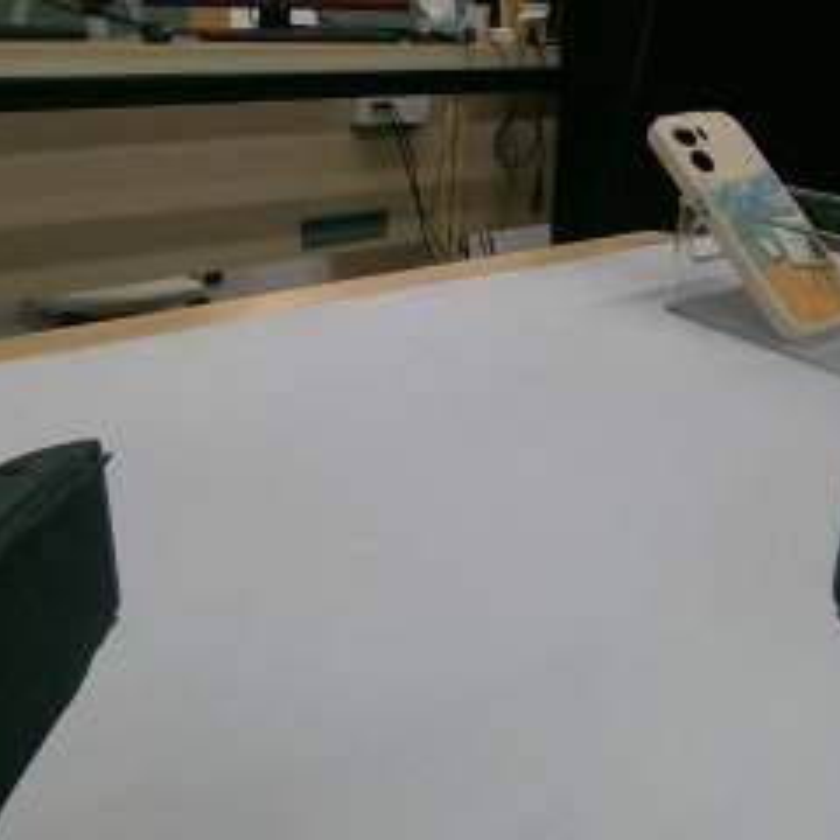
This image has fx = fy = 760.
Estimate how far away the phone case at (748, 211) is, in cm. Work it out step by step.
Real span ~ 16.6 cm
Endpoints: (683, 114), (826, 326)
Span in pixels = sqrt((826 - 683)**2 + (326 - 114)**2) = 256 px
Depth = focal length * real span / span in pixels = 760 * 16.6 / 256 = 49.3 cm
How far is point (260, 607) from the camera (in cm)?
24.5
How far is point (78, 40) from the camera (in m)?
1.40
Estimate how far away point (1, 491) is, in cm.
7.4
